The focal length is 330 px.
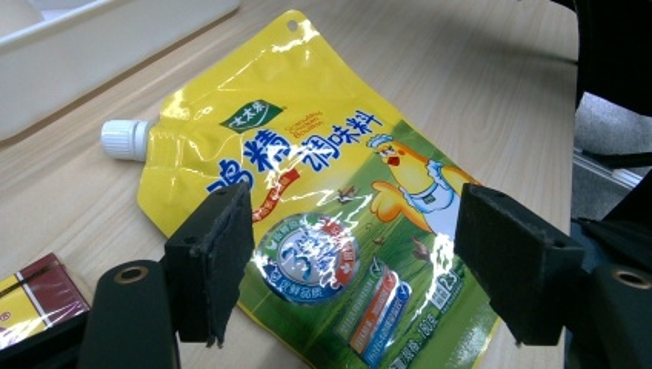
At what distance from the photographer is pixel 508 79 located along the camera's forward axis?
0.936ft

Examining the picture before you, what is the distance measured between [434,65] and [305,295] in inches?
8.97

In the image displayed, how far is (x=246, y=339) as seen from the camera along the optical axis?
0.14 m

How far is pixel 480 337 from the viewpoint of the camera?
0.14 m

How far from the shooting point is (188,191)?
159 mm

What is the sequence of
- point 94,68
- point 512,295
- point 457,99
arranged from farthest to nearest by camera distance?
point 457,99
point 94,68
point 512,295

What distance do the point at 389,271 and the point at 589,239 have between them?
0.968 feet

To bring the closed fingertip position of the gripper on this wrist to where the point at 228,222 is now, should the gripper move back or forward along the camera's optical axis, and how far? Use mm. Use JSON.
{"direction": "back", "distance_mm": 33}

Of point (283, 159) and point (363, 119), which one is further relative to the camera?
point (363, 119)

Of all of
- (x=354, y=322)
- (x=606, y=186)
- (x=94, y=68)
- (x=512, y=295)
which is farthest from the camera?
(x=606, y=186)

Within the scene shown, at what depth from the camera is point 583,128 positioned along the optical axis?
4.298ft

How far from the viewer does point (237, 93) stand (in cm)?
20.1

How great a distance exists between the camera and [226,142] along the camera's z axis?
0.17 m

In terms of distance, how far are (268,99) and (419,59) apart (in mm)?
149

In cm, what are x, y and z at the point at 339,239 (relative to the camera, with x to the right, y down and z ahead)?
(0.6, 2.4, 14.8)

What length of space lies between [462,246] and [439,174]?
84mm

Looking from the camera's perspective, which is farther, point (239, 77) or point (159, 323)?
point (239, 77)

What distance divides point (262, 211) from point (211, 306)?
0.09 m

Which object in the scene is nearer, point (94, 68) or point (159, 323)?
point (159, 323)

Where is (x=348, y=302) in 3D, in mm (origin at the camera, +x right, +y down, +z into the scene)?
(9, 47, 133)

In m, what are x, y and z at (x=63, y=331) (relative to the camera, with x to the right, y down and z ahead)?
(-0.046, 0.026, 0.058)

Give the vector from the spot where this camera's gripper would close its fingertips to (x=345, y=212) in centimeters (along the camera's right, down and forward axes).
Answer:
(-0.1, 0.6, 4.2)

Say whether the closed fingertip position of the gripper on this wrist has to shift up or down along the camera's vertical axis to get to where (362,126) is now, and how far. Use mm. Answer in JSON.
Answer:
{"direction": "up", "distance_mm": 41}

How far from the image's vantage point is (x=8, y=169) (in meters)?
0.16

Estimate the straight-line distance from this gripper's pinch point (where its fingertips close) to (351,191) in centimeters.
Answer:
4.9

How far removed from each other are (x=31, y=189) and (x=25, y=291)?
6.9 centimetres

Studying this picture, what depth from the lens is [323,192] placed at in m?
0.16
